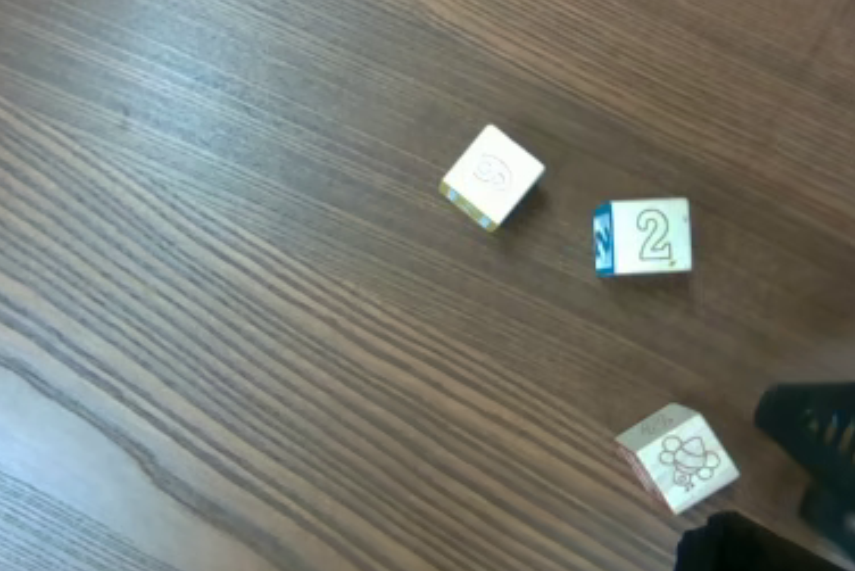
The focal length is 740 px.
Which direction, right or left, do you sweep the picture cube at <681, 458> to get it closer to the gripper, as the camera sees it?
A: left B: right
A
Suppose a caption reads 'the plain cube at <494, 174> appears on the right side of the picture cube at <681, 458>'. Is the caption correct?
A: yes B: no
B
